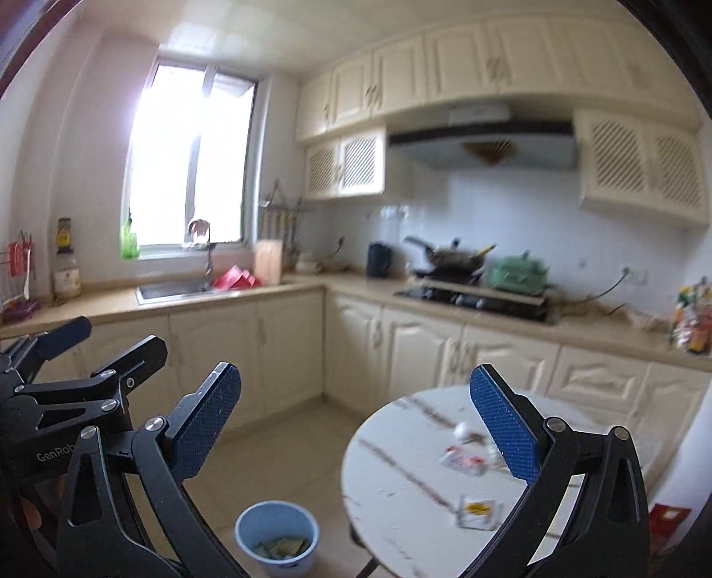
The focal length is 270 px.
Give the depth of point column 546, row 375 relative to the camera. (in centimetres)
It's roughly 80.4 cm from the lens.
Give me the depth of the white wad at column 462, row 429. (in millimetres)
The camera is 458 mm from the white wad at column 462, row 429.
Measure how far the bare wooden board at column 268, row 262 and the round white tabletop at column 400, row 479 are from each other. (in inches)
Close to 53.8 in.
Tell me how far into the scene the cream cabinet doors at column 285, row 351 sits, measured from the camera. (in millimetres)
1379 mm, roughly.
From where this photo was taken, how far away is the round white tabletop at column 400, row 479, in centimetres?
Its depth is about 34.6 cm.
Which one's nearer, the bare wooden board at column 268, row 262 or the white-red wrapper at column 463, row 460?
I'd say the white-red wrapper.
